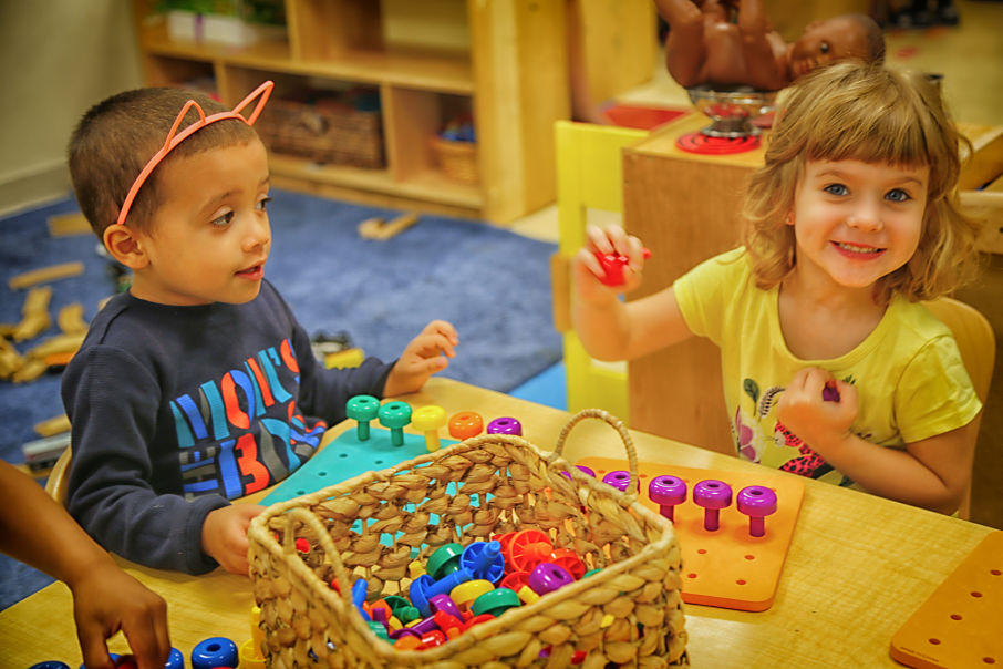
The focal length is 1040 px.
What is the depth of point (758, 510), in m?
0.878
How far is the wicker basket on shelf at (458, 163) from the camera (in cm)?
318.9
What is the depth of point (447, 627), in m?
0.757
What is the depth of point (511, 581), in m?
0.810
